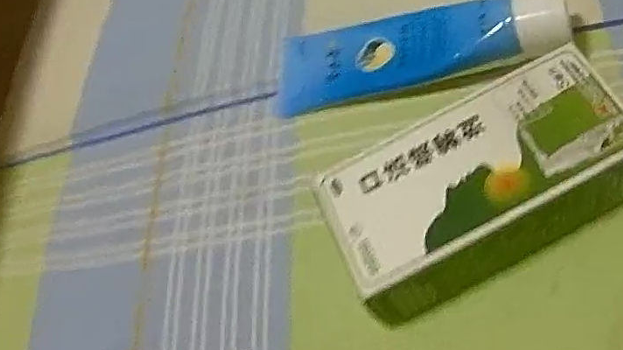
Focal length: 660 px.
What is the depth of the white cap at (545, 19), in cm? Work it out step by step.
Real size ~ 2.4 cm
Edge pixels: (514, 29), (568, 13)
Size in the image = sqrt((568 - 514)**2 + (29 - 13)**2) = 56 px
Distance = focal length * real size / size in the image = 660 * 2.4 / 56 = 28.3 cm
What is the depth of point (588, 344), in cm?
22.3
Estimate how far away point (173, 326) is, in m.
0.27
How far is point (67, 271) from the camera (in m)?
0.30
